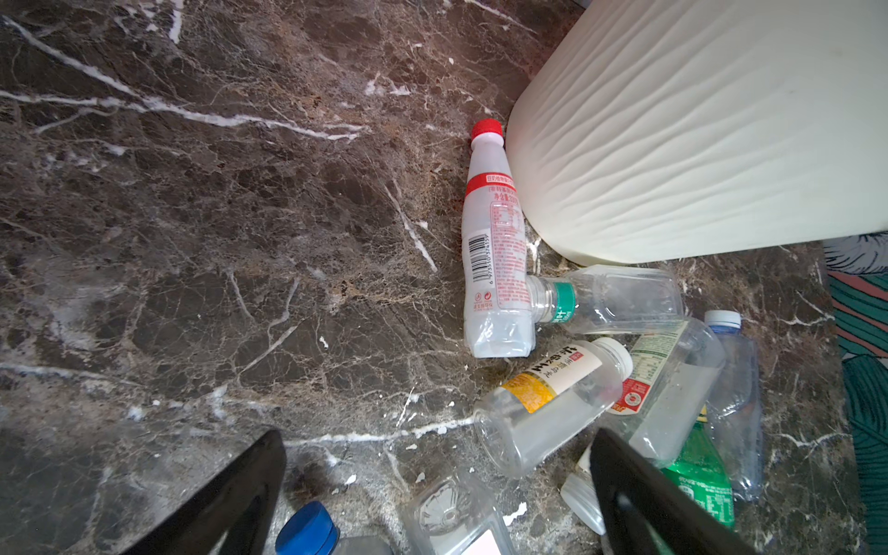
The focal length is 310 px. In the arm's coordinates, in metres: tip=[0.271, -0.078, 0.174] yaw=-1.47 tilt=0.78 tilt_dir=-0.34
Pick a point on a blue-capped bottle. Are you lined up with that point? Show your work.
Blue-capped bottle: at (310, 533)
Going straight down, the gripper lands at: (356, 384)
Gap right in the image ~ -0.029 m
Gap up in the image ~ -0.069 m
Image right, in the arm's axes = (cos(yaw), sin(yaw)) = (cos(-1.47), sin(-1.47)) = (0.101, -0.995)
Image up, in the arm's axes = (-sin(yaw), cos(yaw)) = (0.995, 0.101)
Move = gap right * image right + gap up * image up = -0.029 * (0.101, -0.995) + (-0.069) * (0.995, 0.101) = (-0.072, 0.022) m
Target = tip + move = (0.271, -0.078) + (-0.072, 0.022) = (0.199, -0.056) m
Distance to move = sqrt((-0.072)**2 + 0.022**2) = 0.075 m
Lined up (within 0.02 m)? 0.075 >= 0.02, so no
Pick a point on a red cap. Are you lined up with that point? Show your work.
Red cap: at (488, 126)
Going straight down, the gripper lands at: (356, 384)
Gap right in the image ~ 0.106 m
Gap up in the image ~ 0.216 m
Image right, in the arm's axes = (cos(yaw), sin(yaw)) = (cos(-1.47), sin(-1.47)) = (0.101, -0.995)
Image up, in the arm's axes = (-sin(yaw), cos(yaw)) = (0.995, 0.101)
Move = gap right * image right + gap up * image up = 0.106 * (0.101, -0.995) + 0.216 * (0.995, 0.101) = (0.226, -0.084) m
Target = tip + move = (0.271, -0.078) + (0.226, -0.084) = (0.497, -0.162) m
Distance to move = sqrt(0.226**2 + (-0.084)**2) = 0.241 m
Lined up (within 0.02 m)? 0.241 >= 0.02, so no
